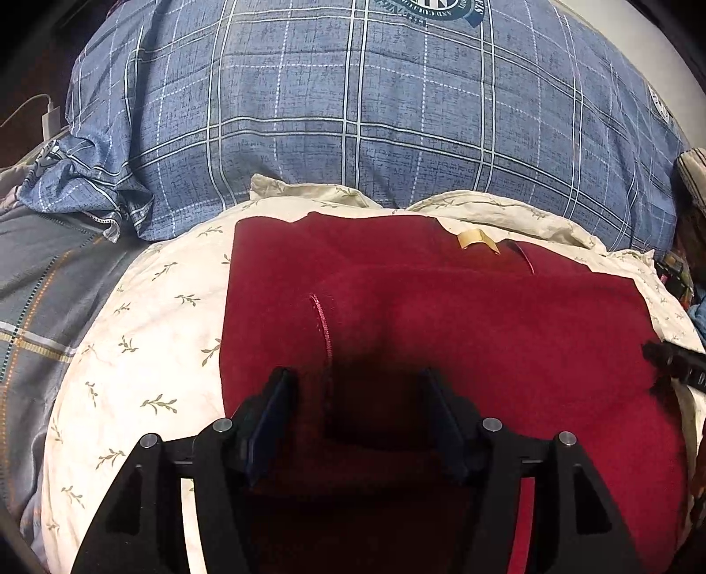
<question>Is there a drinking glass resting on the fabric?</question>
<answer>No, there is no drinking glass on the fabric.</answer>
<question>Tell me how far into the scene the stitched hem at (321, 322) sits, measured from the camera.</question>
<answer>Roughly 11.0 cm</answer>
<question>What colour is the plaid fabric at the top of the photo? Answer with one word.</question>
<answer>Blue</answer>
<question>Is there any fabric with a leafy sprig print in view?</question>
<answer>Yes, there is.</answer>
